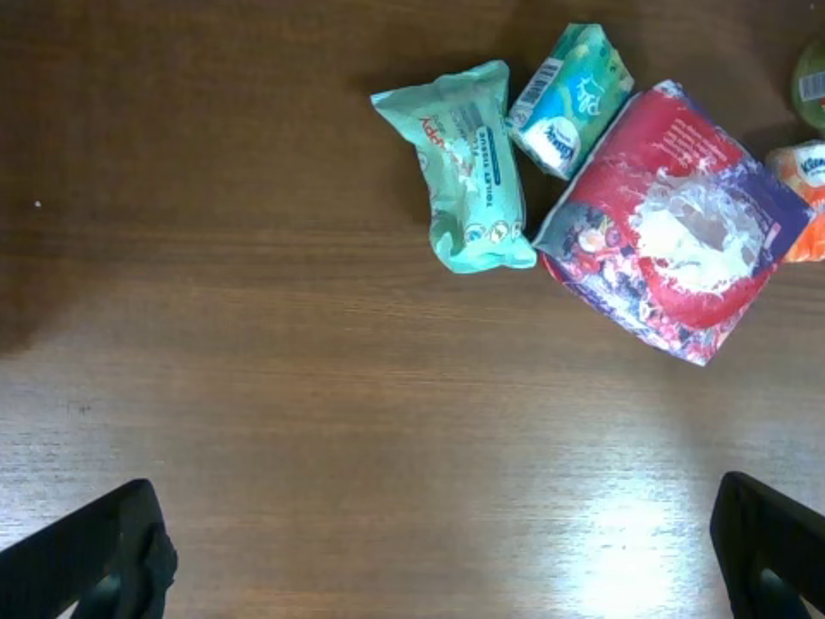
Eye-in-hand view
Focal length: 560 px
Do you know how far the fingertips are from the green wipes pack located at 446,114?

26.1 cm

